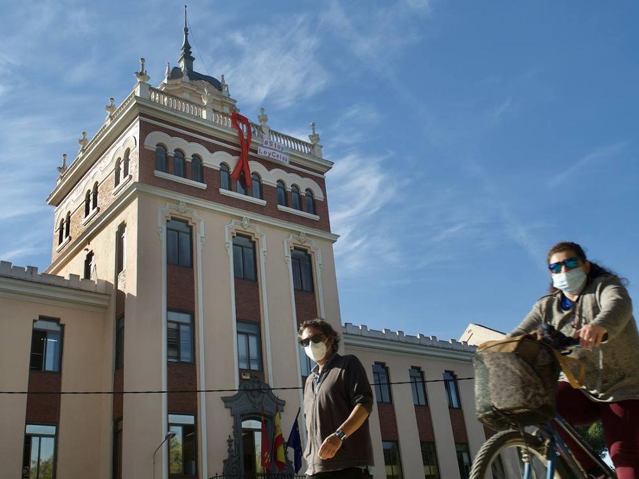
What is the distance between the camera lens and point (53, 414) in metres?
20.8

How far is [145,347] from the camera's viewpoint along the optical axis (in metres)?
21.4

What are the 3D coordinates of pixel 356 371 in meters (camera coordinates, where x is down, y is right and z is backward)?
(1.05, 0.29, -5.53)

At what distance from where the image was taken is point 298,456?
2212cm

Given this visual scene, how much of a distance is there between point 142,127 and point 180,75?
39.2ft

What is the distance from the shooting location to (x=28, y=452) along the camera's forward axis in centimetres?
1991

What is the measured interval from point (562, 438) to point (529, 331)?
0.72 metres

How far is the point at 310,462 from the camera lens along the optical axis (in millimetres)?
5474

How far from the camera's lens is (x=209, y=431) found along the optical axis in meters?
21.4

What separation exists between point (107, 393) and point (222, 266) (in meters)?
5.87

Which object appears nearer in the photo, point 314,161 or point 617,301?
point 617,301

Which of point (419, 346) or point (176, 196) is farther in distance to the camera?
point (419, 346)

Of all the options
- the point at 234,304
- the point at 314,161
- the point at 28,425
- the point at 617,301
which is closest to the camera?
the point at 617,301

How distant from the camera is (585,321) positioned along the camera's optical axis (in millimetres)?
4550

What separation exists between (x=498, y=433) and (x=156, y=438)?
58.5 ft

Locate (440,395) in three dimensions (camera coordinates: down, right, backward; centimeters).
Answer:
(698, 539, -3131)

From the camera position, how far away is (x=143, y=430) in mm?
20216

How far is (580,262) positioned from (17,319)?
20.3m

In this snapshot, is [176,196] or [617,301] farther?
[176,196]

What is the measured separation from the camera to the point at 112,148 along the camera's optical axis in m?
26.4

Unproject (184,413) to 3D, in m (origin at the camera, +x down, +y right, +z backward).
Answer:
(5.36, -4.17, -21.33)

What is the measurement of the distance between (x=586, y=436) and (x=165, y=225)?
1285 inches

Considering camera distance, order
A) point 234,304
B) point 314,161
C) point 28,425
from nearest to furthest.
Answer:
point 28,425 → point 234,304 → point 314,161
